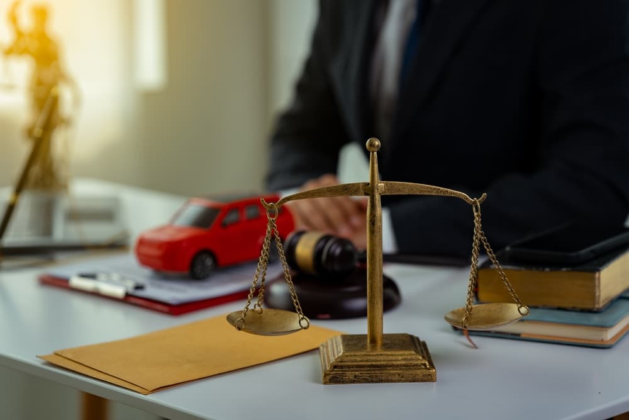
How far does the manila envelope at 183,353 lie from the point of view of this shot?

About 0.787 m

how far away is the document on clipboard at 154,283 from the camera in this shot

About 0.963 m

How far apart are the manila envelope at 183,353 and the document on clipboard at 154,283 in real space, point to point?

About 0.185 m

